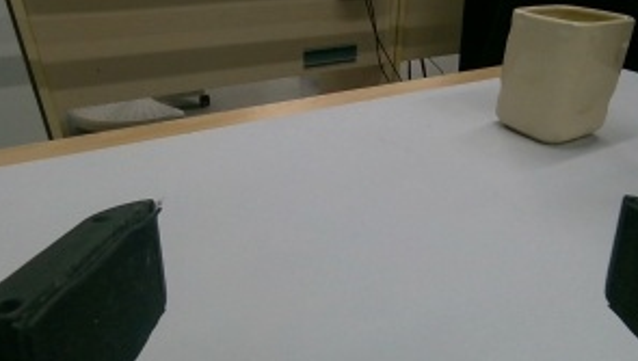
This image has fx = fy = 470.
[request] How far does the spot at pixel (16, 230) lie from the point of view of this shot?
[reply] Around 30.4 cm.
[request] How far does the cup at (563, 70) lie from the point of view of this shot?
[reply] Around 38.5 cm.
[request] How far does the spot at pixel (357, 55) lie from the point of view of this shot?
[reply] Around 170.0 cm.
